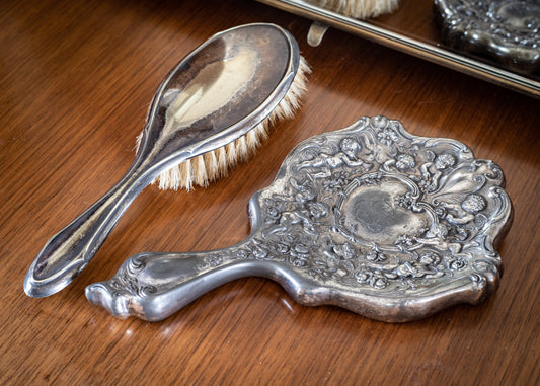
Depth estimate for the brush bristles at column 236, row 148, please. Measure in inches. 22.3
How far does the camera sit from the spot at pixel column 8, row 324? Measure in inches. 19.7
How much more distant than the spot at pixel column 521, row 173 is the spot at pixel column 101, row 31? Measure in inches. 3.6
